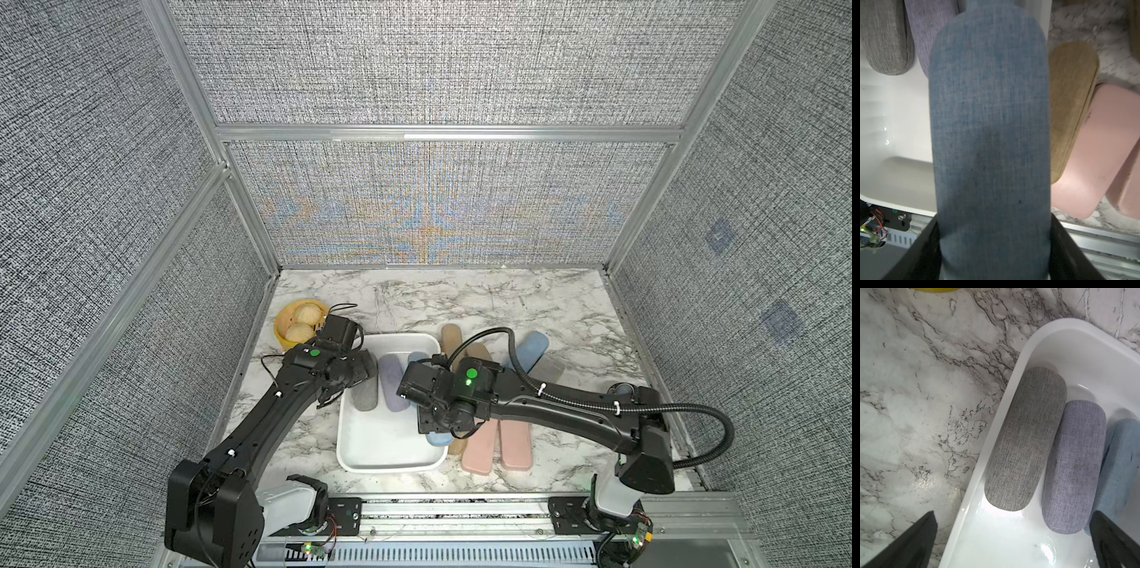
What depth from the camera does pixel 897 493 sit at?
0.192 meters

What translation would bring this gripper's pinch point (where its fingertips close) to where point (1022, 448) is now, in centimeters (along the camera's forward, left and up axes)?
(7.2, -1.9, 3.1)

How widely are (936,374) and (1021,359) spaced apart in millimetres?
108

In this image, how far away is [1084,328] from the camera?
12.8 centimetres

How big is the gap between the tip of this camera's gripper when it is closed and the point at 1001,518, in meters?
0.130

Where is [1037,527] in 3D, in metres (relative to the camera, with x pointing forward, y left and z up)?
(0.217, -0.054, -0.132)

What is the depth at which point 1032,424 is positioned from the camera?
0.165 meters

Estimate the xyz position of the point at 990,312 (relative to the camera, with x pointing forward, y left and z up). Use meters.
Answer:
(0.184, 0.010, 0.126)

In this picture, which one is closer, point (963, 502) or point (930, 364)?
point (963, 502)

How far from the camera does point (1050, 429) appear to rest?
168 mm

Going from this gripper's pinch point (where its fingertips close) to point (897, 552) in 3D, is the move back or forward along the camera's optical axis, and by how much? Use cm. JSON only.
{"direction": "back", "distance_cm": 2.8}

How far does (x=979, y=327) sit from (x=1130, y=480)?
0.256m

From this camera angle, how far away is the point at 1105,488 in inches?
7.39

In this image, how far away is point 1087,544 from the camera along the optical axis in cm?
23.2

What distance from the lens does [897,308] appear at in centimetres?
17.3

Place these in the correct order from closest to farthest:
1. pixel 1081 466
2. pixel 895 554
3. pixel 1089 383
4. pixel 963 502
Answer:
pixel 895 554 → pixel 963 502 → pixel 1081 466 → pixel 1089 383

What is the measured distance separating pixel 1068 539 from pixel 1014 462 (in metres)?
0.161

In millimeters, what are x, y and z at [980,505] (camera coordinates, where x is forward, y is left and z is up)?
(203, 24, -94)

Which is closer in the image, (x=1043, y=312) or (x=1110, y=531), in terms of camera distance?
(x=1110, y=531)

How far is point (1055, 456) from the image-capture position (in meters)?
0.179

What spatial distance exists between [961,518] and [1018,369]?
0.125 meters

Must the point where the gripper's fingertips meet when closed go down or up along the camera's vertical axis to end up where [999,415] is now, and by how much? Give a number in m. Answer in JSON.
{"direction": "up", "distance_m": 0.061}

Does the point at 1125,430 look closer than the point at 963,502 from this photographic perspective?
No

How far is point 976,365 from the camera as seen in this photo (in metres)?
0.189

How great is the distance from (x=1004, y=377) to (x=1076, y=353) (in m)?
0.083

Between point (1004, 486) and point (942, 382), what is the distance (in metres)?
0.132

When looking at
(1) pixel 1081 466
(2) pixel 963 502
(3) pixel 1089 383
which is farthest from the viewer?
(3) pixel 1089 383
